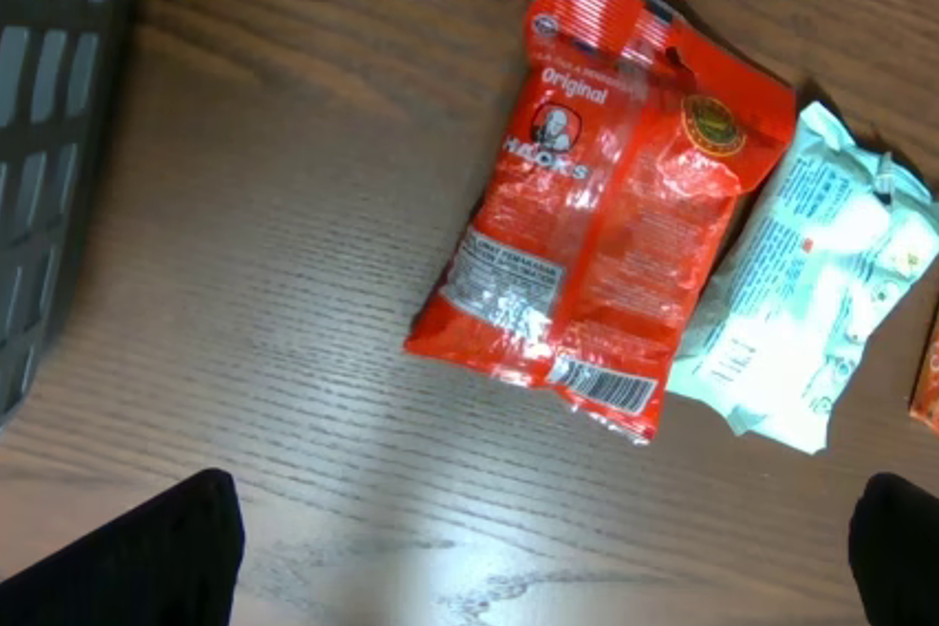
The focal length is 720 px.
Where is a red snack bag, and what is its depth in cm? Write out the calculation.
Pixel: (651, 128)
Opposite edges: (537, 387), (681, 19)
Span in the image = √((681 - 537)² + (387 - 19)²) = 395 px
Physical span ≈ 15.1 cm
Distance = focal length × physical span / span in the image = 720 × 15.1 / 395 = 27.5 cm
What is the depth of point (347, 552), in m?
0.327
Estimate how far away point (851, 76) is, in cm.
29.5
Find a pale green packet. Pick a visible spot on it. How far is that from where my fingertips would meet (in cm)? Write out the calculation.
Where the fingertips would meet: at (533, 512), depth ≈ 9.5 cm
Pale green packet: at (840, 243), depth ≈ 28.4 cm
Forward = object depth - fingertip depth = 28.4 - 9.5 = 18.9 cm
Right of the fingertips ≈ 12.1 cm
Down from the fingertips ≈ -4.0 cm
Distance = √(forward² + right² + down²) = √(18.9² + 12.1² + (-4.0)²) = 22.8 cm
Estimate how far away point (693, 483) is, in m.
0.333
